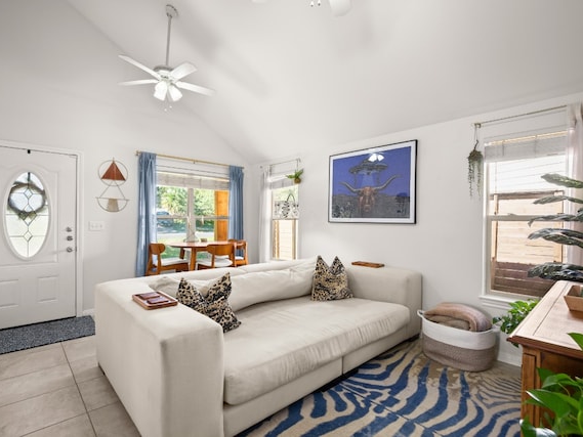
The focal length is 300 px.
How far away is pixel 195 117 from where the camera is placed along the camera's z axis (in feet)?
16.2

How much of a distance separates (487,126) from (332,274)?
6.82 feet

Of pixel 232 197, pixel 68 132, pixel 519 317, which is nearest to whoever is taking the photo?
pixel 519 317

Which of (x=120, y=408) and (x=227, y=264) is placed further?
(x=227, y=264)

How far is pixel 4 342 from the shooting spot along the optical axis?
3.03m

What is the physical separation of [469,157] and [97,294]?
3.47m

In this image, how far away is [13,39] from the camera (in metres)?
3.45

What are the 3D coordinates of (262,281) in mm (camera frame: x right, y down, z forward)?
(-267, 588, 2816)

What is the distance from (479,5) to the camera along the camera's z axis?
2213mm

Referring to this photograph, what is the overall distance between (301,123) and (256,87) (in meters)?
0.74

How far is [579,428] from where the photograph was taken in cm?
59

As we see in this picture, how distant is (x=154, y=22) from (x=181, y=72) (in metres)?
1.23

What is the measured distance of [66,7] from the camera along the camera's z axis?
3770 millimetres

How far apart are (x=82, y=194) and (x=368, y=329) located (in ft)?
12.4

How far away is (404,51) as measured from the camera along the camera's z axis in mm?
2724

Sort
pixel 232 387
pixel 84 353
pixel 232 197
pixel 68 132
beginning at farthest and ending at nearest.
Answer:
pixel 232 197 → pixel 68 132 → pixel 84 353 → pixel 232 387

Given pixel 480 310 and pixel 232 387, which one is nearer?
pixel 232 387

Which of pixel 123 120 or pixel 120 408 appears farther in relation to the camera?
pixel 123 120

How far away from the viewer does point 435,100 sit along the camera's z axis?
3.04 m

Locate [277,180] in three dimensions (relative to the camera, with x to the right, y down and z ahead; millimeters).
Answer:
(-249, -653, 5232)

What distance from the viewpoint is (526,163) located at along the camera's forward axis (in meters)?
2.75

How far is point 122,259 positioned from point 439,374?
403cm

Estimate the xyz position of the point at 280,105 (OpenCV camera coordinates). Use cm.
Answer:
(-15, -149, 402)
